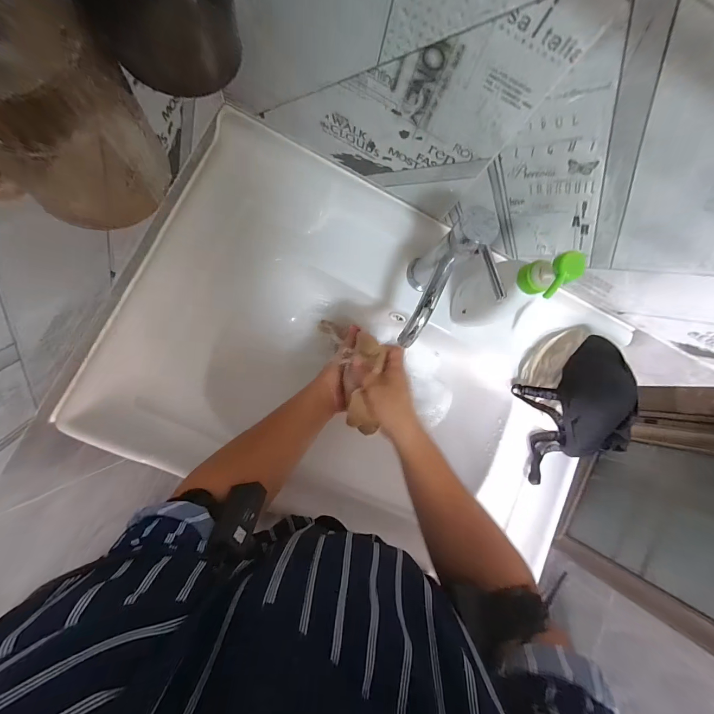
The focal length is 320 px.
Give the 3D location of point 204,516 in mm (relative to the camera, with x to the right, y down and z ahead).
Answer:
(-138, 144, 285)

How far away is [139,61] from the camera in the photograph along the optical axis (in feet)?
0.650

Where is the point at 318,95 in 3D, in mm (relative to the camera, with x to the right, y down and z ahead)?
(-43, -297, 358)

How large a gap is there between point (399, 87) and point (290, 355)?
395 millimetres

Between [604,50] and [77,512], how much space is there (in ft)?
3.102

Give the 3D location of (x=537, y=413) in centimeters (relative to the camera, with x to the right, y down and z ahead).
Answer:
(30.1, 9.4, 52.4)

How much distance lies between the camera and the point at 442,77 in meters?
0.284

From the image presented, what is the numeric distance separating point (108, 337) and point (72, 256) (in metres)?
0.122

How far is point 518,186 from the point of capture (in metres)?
0.358

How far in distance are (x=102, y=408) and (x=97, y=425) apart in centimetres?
2.1

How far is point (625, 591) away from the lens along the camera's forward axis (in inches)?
40.88

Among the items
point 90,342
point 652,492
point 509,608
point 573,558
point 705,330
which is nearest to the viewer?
point 509,608

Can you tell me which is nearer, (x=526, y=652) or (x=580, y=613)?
(x=526, y=652)

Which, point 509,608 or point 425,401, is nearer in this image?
point 509,608

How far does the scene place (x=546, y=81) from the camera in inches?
10.04

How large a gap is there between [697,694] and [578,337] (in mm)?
1107

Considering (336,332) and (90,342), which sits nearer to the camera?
(90,342)

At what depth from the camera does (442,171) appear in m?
0.383

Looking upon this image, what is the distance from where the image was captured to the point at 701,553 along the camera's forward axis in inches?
39.24

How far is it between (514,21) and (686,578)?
159.1 centimetres

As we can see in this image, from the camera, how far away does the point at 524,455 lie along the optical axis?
523 millimetres

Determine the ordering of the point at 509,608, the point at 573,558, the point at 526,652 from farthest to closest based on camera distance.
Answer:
the point at 573,558 → the point at 509,608 → the point at 526,652

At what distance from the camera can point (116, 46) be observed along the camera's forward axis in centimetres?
19.0
